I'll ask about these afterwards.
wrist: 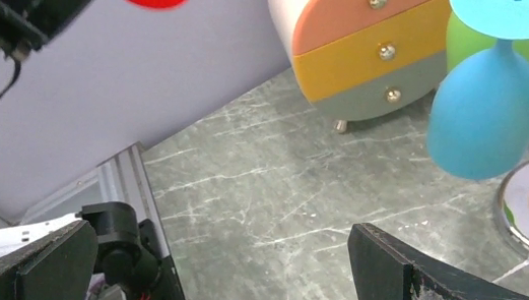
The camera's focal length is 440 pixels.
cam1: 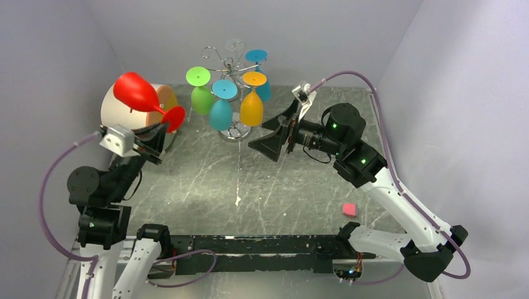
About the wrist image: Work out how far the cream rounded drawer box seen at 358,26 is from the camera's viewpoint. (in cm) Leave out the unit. 54.6
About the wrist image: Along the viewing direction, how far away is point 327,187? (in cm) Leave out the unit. 63.4
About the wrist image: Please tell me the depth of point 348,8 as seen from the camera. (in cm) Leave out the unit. 52.8
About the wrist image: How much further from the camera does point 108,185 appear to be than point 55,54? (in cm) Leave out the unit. 10.9
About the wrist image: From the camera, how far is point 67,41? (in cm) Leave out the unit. 66.9
